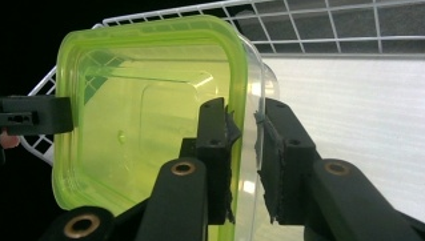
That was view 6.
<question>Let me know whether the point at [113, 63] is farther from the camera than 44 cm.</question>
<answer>no</answer>
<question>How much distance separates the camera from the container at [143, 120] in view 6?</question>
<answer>It's roughly 17.7 cm from the lens.</answer>
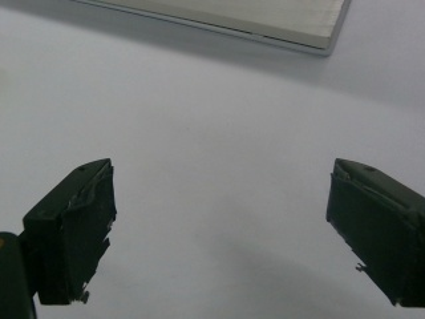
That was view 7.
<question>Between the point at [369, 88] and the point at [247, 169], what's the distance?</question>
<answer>I'd say 11.3 cm.</answer>
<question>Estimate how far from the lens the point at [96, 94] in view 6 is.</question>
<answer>Its depth is about 19.4 cm.</answer>
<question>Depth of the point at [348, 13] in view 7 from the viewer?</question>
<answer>About 26.0 cm.</answer>
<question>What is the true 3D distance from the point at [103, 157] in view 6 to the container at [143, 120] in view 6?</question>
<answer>It comes to 4.1 cm.</answer>
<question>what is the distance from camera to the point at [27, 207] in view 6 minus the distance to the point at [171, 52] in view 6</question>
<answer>Around 104.8 cm deeper.</answer>
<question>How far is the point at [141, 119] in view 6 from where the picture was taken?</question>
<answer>Maybe 17.7 cm.</answer>
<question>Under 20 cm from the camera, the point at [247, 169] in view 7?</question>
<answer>yes</answer>
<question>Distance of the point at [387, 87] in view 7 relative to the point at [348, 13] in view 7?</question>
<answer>Around 9.2 cm.</answer>
